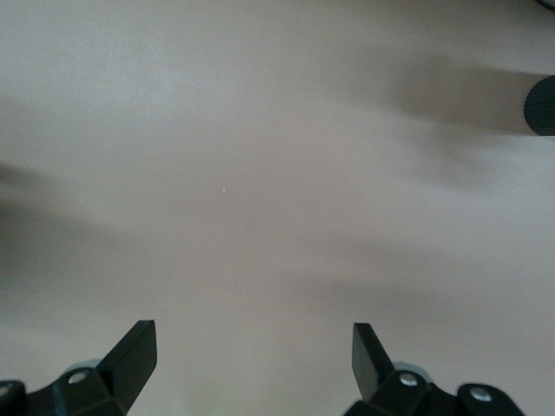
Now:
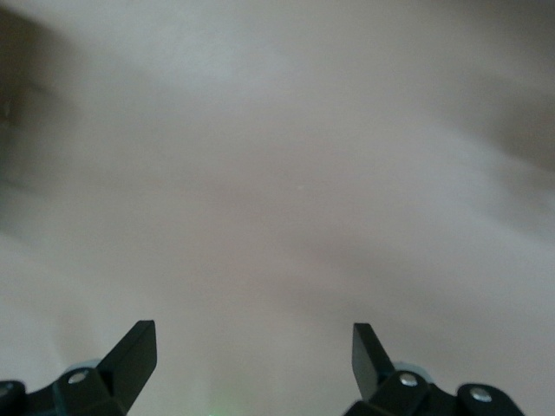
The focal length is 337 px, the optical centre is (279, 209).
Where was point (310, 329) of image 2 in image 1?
[268, 327]
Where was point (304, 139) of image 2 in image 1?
[216, 145]
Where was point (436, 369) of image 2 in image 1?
[399, 338]
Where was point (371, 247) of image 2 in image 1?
[306, 234]
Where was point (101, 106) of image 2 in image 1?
[13, 155]
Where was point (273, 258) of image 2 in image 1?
[215, 266]
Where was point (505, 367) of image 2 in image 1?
[462, 321]
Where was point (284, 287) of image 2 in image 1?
[232, 291]
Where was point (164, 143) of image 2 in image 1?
[83, 178]
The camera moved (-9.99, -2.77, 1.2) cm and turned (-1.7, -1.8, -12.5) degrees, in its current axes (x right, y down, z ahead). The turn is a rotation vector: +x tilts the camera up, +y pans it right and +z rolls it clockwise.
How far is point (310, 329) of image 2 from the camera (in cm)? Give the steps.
Same point in image 1: (268, 327)
Lens distortion: small
Corrected for the turn = (268, 327) rotated by (1.7, 1.8, 12.5) degrees = (255, 312)
Shift in x = 255 - 310 = -55 px
Pixels from centre = 255 - 279 = -24 px
Depth = (focal length × move right - pixels from centre × move ahead) / shift = (337 × (-9.99) - (-24) × 1.2) / (-55) = (-3366.63 - (-28.8)) / (-55) = -3337.83 / (-55) = 60.7 cm
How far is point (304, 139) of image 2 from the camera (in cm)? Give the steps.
Same point in image 1: (216, 145)
Lens distortion: small
Corrected for the turn = (216, 145) rotated by (1.7, 1.8, 12.5) degrees = (243, 124)
Shift in x = 243 - 304 = -61 px
Pixels from centre = 243 - 279 = -36 px
Depth = (focal length × move right - pixels from centre × move ahead) / shift = (337 × (-9.99) - (-36) × 1.2) / (-61) = (-3366.63 - (-43.2)) / (-61) = -3323.43 / (-61) = 54.5 cm
